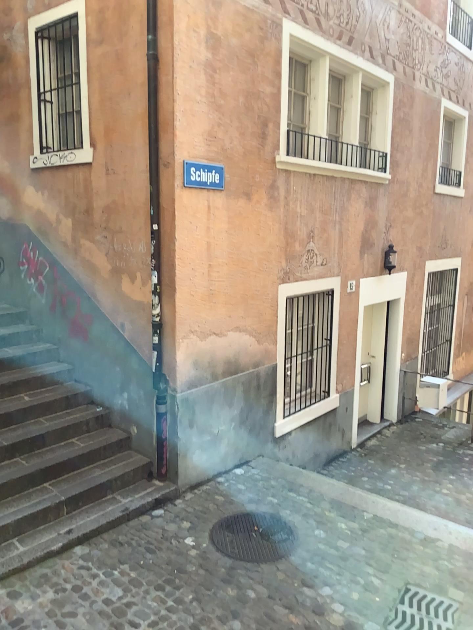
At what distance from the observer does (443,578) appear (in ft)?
12.3

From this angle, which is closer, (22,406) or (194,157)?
(194,157)

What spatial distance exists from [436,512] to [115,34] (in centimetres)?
502

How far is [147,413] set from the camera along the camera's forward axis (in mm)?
4941

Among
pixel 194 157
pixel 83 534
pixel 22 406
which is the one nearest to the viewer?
pixel 83 534

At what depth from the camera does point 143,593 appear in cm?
347

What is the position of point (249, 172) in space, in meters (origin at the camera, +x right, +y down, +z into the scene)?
(0.11, -1.34, 4.98)

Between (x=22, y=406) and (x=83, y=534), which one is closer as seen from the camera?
(x=83, y=534)

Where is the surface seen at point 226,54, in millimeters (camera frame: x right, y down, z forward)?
(-95, -2274, 4594)

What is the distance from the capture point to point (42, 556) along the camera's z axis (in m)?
3.78

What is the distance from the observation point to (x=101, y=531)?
4137 mm

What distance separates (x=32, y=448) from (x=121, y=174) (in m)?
2.53

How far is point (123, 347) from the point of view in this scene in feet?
16.3

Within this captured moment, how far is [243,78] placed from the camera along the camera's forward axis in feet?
15.7

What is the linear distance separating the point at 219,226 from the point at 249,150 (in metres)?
0.81

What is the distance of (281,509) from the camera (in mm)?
4574

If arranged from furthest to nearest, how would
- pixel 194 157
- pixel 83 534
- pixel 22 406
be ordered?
1. pixel 22 406
2. pixel 194 157
3. pixel 83 534

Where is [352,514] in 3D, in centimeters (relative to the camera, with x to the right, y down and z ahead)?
(99, 174, 451)

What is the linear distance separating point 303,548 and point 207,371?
1752mm

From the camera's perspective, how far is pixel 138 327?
483 cm

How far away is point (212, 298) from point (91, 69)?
7.65 feet

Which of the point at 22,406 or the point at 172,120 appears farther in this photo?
the point at 22,406

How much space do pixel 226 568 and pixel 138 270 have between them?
8.36ft
